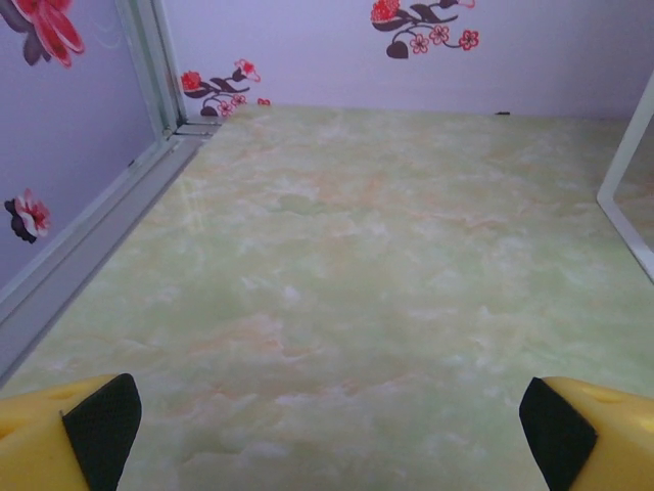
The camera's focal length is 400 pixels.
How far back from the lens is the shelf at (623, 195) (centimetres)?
32.9 centimetres
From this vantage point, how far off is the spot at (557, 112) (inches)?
17.9 inches
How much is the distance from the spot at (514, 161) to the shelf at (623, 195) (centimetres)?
9.2 centimetres
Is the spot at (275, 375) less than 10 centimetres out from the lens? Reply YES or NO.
NO
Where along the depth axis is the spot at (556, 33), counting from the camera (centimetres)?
40.8 centimetres
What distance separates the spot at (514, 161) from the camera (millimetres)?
376 millimetres
